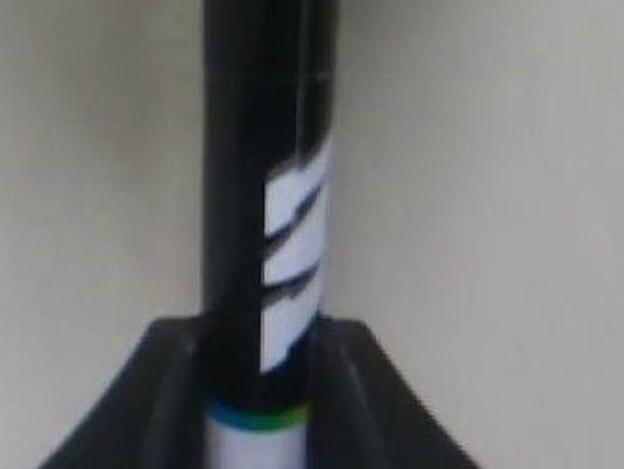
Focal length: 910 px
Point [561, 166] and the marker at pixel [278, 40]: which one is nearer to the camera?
the marker at pixel [278, 40]
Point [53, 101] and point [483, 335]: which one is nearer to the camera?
point [53, 101]
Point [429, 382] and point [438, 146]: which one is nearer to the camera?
point [438, 146]
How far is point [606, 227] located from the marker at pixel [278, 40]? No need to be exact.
76 mm
